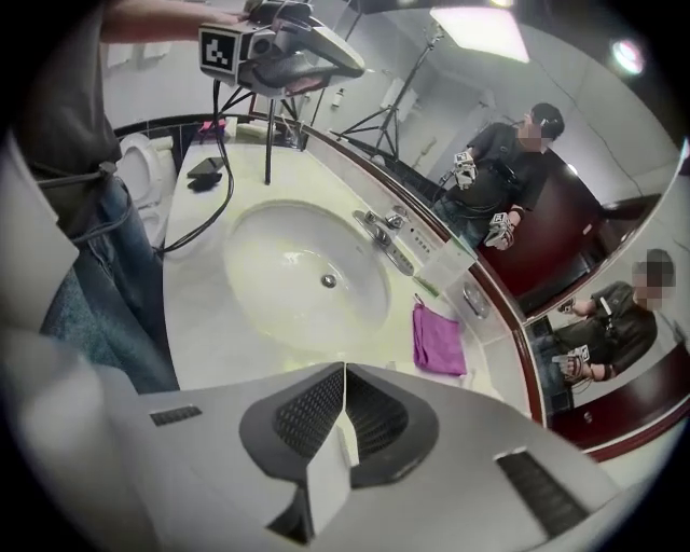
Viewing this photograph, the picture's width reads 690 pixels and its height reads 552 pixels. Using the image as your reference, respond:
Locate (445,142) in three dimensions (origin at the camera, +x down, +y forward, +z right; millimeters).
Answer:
(-1485, 1291, 1072)

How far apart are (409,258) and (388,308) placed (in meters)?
0.218

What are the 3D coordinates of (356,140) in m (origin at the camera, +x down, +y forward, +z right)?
(-1.440, 1.384, 0.096)

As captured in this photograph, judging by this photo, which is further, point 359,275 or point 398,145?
point 398,145

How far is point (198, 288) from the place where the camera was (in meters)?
0.196

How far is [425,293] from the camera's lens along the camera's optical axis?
41.7 centimetres

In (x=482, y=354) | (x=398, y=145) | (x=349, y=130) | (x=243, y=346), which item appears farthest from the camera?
(x=398, y=145)

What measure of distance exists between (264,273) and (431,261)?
0.431 metres

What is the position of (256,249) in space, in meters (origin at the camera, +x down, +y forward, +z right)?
(-0.076, 0.381, -0.233)

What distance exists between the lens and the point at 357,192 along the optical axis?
610 millimetres

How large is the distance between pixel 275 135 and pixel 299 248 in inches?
35.96

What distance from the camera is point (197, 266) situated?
8.32 inches

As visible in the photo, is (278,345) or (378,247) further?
(378,247)

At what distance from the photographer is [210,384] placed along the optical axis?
0.460 ft

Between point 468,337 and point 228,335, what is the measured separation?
1.832ft

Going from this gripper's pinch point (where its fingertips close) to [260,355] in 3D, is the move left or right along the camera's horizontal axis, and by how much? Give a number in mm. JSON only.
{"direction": "left", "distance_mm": 107}

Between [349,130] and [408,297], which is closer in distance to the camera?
[408,297]

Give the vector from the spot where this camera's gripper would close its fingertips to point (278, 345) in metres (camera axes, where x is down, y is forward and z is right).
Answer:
(0.039, 0.100, -0.088)

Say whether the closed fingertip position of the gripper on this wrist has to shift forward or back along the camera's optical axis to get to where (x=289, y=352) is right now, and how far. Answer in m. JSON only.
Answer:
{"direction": "forward", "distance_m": 0.101}

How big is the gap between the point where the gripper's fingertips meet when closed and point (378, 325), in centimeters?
22.2

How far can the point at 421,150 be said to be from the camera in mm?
1503

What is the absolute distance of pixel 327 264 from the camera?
0.539 metres

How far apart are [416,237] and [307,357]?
45.7 cm

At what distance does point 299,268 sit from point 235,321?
0.960 feet

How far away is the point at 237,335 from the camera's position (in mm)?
189

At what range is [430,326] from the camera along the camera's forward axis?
0.336 meters

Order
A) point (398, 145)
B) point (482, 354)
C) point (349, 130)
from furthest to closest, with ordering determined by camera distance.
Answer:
point (398, 145) > point (349, 130) > point (482, 354)
